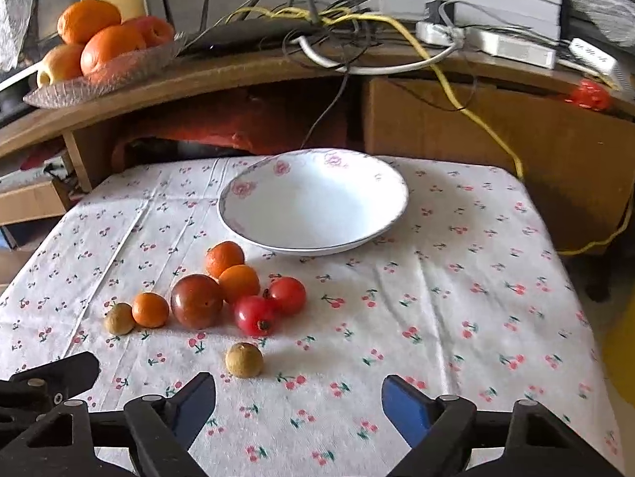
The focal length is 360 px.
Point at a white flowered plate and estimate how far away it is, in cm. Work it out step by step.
Pixel: (315, 203)
Edge pixels: (217, 206), (407, 199)
Size in the image = sqrt((407 - 217)^2 + (206 - 199)^2) = 190 px
Actual size: about 17.9 cm
Distance from the camera = focal length * actual size / size in the image = 360 * 17.9 / 190 = 33.9 cm
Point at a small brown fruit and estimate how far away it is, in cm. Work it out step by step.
Pixel: (242, 359)
Edge pixels: (225, 360), (263, 360)
Size in the image = 263 - 225 = 38 px
Actual size: about 2.5 cm
Distance from the camera = focal length * actual size / size in the image = 360 * 2.5 / 38 = 23.7 cm
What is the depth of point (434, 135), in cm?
38.9
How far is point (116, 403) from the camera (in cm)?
22.8
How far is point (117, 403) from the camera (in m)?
0.23
